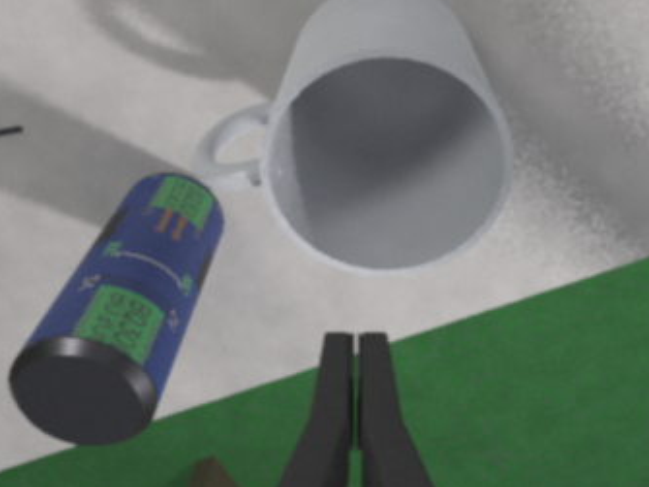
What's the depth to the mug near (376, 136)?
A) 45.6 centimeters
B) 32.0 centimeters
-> B)
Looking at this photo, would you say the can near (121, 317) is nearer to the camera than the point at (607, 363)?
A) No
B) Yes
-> B)
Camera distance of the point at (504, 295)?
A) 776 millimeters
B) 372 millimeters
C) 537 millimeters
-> B)
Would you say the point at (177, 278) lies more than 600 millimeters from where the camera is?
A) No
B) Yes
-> A)
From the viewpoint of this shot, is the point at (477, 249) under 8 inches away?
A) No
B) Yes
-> A)
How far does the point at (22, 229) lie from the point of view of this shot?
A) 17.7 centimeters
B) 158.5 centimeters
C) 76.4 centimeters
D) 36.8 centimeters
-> D)
